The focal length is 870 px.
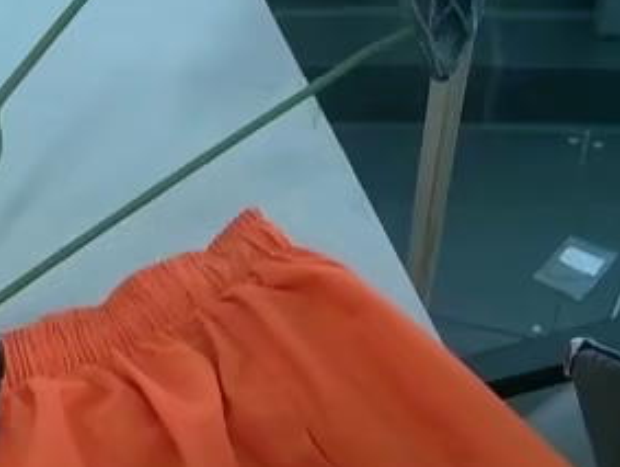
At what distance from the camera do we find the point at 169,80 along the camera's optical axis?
16.93 inches

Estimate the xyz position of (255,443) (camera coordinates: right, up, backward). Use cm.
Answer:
(-1.7, -6.3, -25.7)

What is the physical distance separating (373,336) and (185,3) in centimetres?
27.2

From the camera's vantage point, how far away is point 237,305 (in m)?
0.294

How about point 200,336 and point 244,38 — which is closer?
point 200,336

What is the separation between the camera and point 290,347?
0.925 ft

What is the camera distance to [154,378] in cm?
27.0

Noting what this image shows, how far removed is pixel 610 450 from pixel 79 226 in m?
0.287

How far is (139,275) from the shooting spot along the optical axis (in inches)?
11.81

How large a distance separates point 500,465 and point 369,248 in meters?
0.113

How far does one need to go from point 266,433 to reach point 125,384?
4.7cm

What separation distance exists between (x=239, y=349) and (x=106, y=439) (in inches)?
2.18

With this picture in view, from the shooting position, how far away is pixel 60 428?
0.247 metres

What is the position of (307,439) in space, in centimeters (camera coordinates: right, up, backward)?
(-0.1, -6.3, -26.2)

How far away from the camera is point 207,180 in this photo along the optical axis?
37.6 cm

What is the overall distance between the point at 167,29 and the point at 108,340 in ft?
0.748

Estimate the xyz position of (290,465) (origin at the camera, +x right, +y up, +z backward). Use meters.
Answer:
(-0.006, -0.069, -0.255)

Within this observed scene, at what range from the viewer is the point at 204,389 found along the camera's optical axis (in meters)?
0.263

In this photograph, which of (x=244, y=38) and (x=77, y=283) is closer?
(x=77, y=283)

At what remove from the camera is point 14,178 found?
1.235 feet
